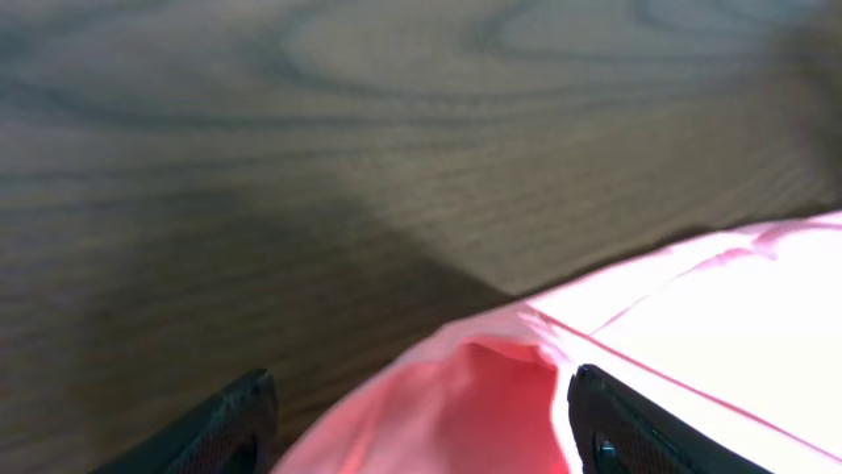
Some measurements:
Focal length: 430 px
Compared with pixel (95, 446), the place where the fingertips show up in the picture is higher.
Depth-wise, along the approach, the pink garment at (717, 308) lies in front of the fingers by 0.094 metres.
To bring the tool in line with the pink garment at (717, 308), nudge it right.
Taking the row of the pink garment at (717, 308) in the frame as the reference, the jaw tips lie below it.
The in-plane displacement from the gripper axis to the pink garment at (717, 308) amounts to 0.139 metres right and 0.046 metres down.
